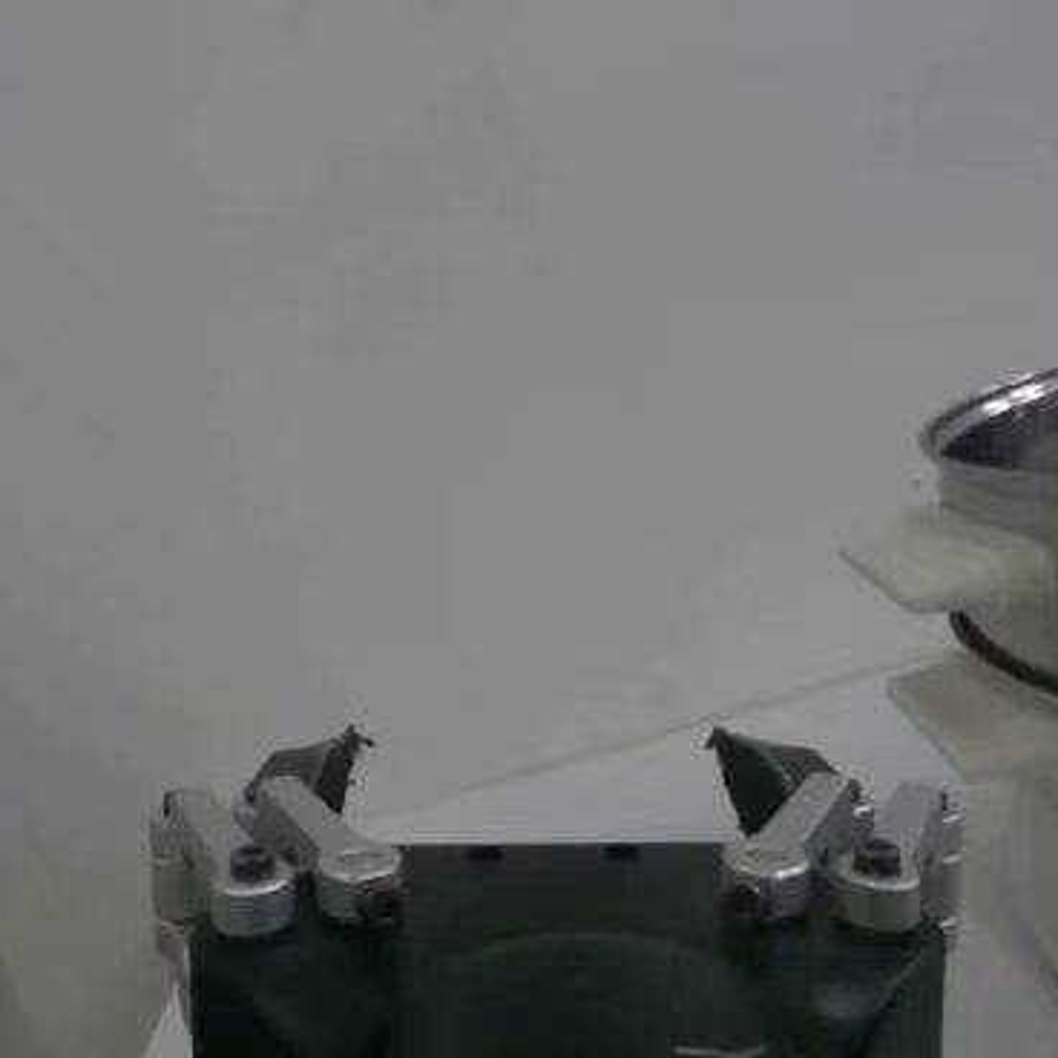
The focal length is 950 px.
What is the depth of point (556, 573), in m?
0.665
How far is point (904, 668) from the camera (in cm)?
68.6
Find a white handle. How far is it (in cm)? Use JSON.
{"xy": [947, 564], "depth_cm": 31.0}
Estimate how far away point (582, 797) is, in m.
0.638
